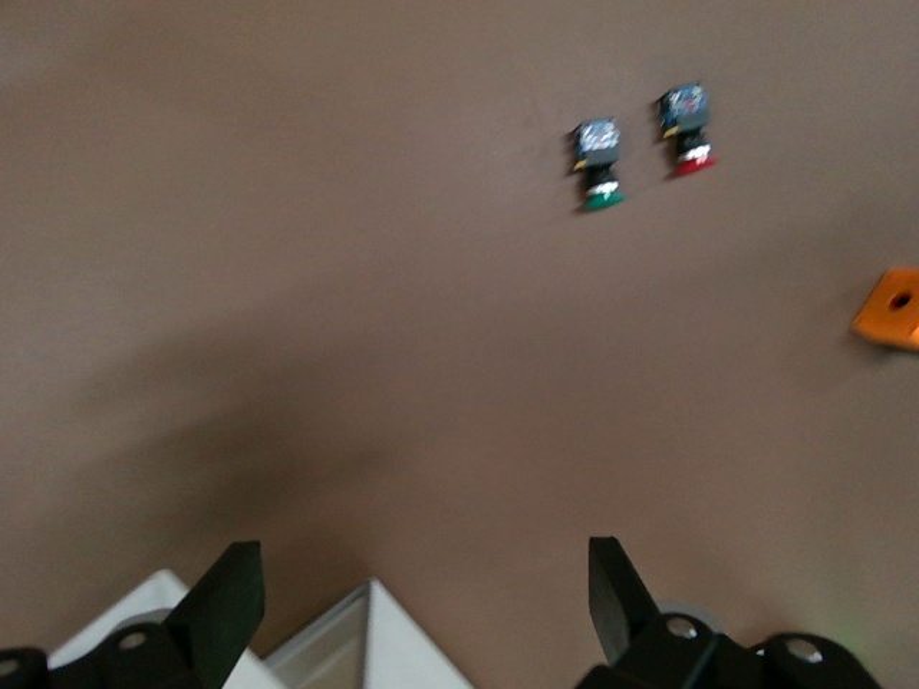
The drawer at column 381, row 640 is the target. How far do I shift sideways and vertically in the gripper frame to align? left by 6.0 centimeters, then down by 24.5 centimeters
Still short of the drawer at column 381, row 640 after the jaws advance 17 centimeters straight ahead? yes
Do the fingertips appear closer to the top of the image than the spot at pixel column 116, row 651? yes
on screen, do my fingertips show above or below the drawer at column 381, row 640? above
